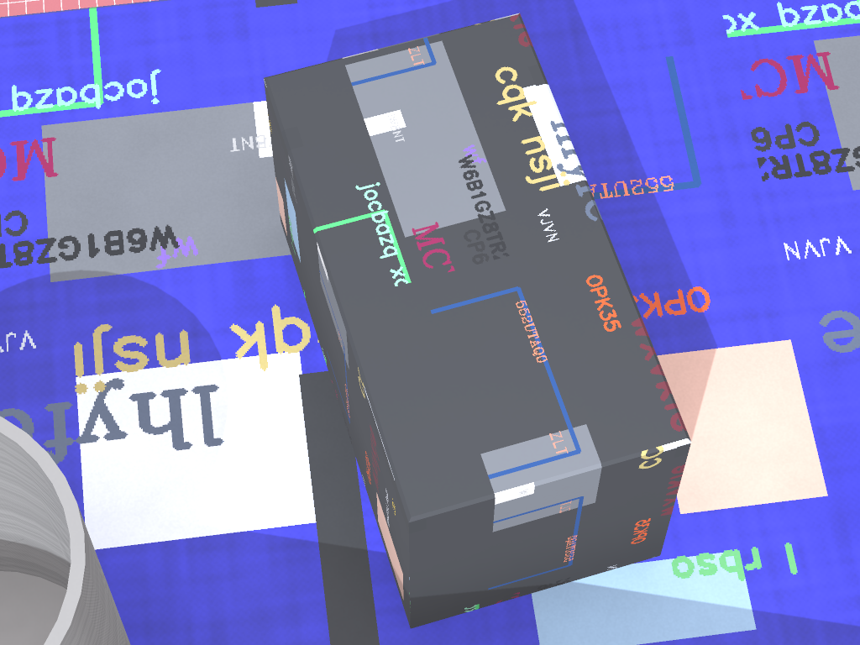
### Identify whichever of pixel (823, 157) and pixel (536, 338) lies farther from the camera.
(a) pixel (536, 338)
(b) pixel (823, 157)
(b)

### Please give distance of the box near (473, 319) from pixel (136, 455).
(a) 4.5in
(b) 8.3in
(a)

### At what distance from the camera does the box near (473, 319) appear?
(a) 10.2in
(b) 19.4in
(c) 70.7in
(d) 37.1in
(b)

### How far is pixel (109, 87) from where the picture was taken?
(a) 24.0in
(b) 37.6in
(a)

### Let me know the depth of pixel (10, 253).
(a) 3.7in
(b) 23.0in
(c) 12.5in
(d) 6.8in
(b)

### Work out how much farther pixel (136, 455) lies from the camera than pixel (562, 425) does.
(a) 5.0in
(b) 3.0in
(b)

